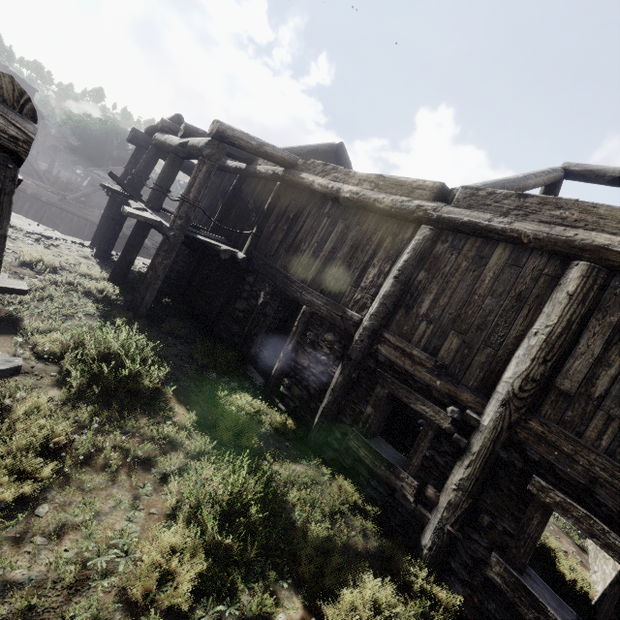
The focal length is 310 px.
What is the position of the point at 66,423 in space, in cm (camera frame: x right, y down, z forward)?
(-299, 139, 380)

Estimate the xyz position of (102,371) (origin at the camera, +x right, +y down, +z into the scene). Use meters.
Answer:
(-3.20, 0.95, 4.78)

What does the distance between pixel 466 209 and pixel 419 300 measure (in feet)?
5.69

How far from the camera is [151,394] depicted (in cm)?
530

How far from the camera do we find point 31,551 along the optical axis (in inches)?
104

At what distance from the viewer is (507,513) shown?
3.99 meters

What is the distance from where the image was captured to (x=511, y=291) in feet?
15.0

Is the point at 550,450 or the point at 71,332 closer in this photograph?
the point at 550,450

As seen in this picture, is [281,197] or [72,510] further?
[281,197]

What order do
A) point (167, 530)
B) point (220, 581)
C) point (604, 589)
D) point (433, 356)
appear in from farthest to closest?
point (604, 589) > point (433, 356) > point (167, 530) > point (220, 581)

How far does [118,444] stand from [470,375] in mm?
4989

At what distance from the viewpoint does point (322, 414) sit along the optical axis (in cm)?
593

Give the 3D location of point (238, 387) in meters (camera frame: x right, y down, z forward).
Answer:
(-1.57, 1.70, 6.84)

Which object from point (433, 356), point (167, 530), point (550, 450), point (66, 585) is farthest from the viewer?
point (433, 356)

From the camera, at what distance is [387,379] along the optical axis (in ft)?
17.4

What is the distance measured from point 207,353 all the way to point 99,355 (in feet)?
7.77

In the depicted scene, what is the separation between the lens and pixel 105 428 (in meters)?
4.16

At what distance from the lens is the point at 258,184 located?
957 cm

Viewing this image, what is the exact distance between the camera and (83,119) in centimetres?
4541

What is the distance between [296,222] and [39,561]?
23.8ft

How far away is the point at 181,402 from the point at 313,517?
2.88 m

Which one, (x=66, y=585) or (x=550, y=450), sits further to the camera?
(x=550, y=450)

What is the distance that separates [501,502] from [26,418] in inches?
232
